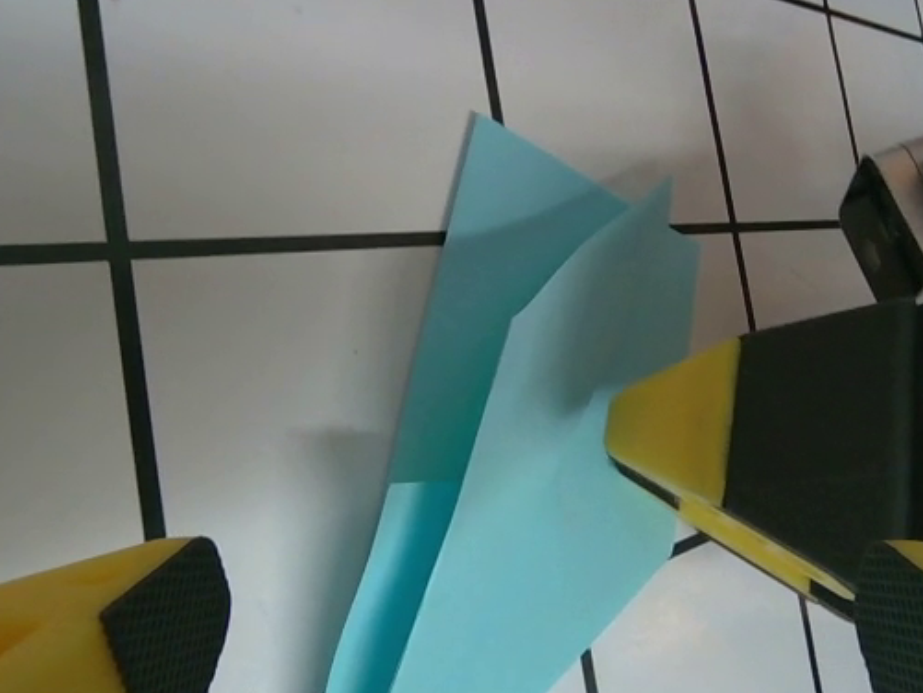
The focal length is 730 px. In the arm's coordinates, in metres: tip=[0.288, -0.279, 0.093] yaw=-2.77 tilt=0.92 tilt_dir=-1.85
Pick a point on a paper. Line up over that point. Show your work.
Paper: at (511, 548)
Where the gripper would land: (301, 532)
Offset right in the image ≈ 0.054 m
Offset up in the image ≈ -0.006 m
Image right, in the arm's axes = (cos(yaw), sin(yaw)) = (cos(-2.77), sin(-2.77)) = (-0.932, -0.363)
Image up, in the arm's axes = (-sin(yaw), cos(yaw)) = (0.363, -0.932)
Move = offset right · image right + offset up · image up = 0.054 · (-0.932, -0.363) + (-0.006) · (0.363, -0.932) = (-0.053, -0.014) m
New position = tip + move = (0.288, -0.279) + (-0.053, -0.014) = (0.235, -0.293) m
Distance to move = √((-0.053)² + (-0.014)²) = 0.055 m
Lined up already (within 0.02 m)? 0.055 ≥ 0.02, so no
